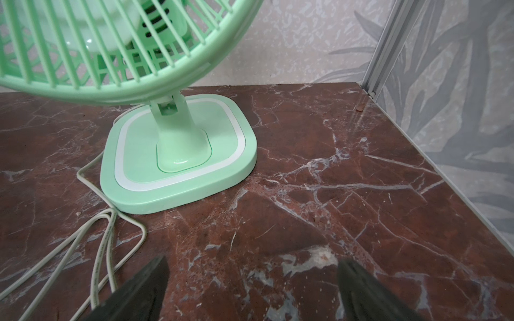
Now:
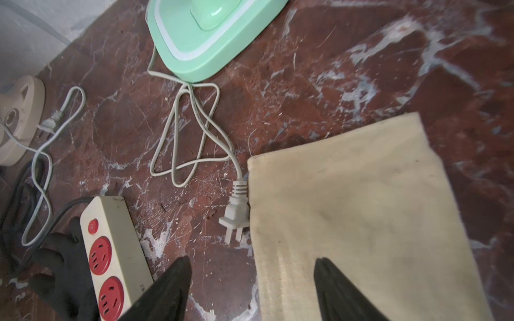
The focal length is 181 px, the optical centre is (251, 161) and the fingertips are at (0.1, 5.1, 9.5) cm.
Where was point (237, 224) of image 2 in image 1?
out of view
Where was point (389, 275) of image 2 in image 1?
out of view
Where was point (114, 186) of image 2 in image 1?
out of view
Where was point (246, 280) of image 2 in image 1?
out of view
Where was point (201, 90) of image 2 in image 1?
[125, 224]
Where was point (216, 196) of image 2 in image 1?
out of view
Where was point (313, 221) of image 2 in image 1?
out of view
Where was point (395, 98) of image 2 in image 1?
out of view
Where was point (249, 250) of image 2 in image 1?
out of view
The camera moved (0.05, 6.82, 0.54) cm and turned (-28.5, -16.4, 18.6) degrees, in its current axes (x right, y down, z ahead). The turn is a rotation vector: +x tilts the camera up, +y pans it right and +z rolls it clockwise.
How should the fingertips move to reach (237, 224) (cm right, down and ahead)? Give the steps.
In image 1: out of view, so can't triangulate
Estimated depth ≈ 14.9 cm
Right of the camera ≈ -1.2 cm
Down from the camera ≈ 4.8 cm
Offset = (right, down, depth) - fingertips = (-1.2, 4.8, 14.9) - (0.1, 5.1, 9.5) = (-1.3, -0.3, 5.4) cm
Is that point where the fingertips would close? no
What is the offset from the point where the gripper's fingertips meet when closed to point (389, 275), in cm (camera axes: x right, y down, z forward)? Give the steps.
In image 1: out of view, so can't triangulate
Estimated depth ≈ 11.3 cm
Right of the camera ≈ 8.7 cm
Down from the camera ≈ 6.7 cm
Offset = (right, down, depth) - fingertips = (8.7, 6.7, 11.3) - (0.1, 5.1, 9.5) = (8.6, 1.6, 1.8) cm
Is that point where the fingertips would close? no
